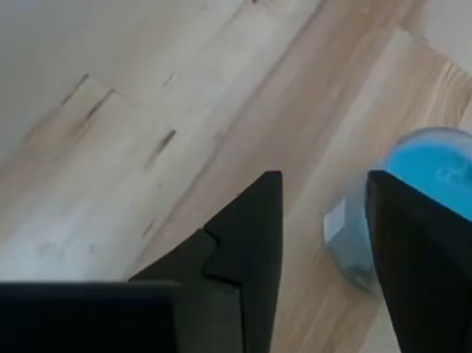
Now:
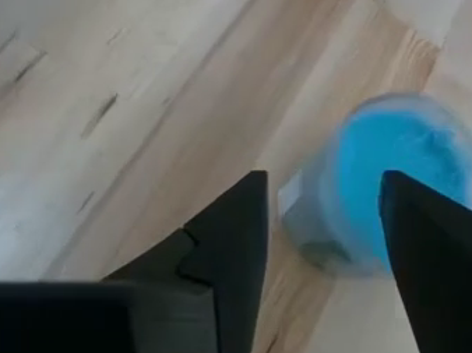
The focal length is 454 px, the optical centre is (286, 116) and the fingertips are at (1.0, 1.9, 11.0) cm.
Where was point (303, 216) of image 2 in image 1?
[347, 243]
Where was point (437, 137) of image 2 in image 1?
out of view
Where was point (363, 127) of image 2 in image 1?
[404, 160]
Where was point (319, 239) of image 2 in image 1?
[362, 264]
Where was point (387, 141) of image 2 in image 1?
[427, 173]
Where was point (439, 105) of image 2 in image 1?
out of view
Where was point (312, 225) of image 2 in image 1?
[355, 251]
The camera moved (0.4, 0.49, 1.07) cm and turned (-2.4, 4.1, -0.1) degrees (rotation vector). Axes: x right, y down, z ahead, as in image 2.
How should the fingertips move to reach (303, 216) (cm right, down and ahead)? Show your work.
In image 1: (347, 243)
Lens distortion: small
With the camera's turn undone = (347, 243) rotated by (2.4, -4.1, 0.1) degrees = (314, 222)
Shift in x = 314 - 303 = 11 px
Pixels from centre = 314 - 286 = 28 px
Depth = (focal length × move right - pixels from centre × move ahead) / shift = (454 × 0.4 - 28 × 1.07) / 11 = (181.6 - 29.96) / 11 = 151.64 / 11 = 13.8 cm
Right of the camera = (x - centre x) × depth / focal length = (303 - 286) × 13.8 / 454 = 0.5 cm
Down from the camera = (y - centre y) × depth / focal length = (216 - 116) × 13.8 / 454 = 3.0 cm
From the fingertips = (right, down, depth) - fingertips = (0.5, 3.0, 13.8) - (1.0, 1.9, 11.0) = (-0.5, 1.1, 2.8) cm
Is that point where the fingertips would close? no
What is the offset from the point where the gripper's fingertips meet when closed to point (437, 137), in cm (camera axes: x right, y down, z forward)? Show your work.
In image 1: out of view, so can't triangulate
Estimated depth ≈ 13.6 cm
Right of the camera = (x - centre x) × depth / focal length = (437 - 286) × 13.6 / 454 = 4.5 cm
Down from the camera = (y - centre y) × depth / focal length = (137 - 116) × 13.6 / 454 = 0.6 cm
From the fingertips = (right, down, depth) - fingertips = (4.5, 0.6, 13.6) - (1.0, 1.9, 11.0) = (3.5, -1.3, 2.6) cm
Is that point where the fingertips would close? no
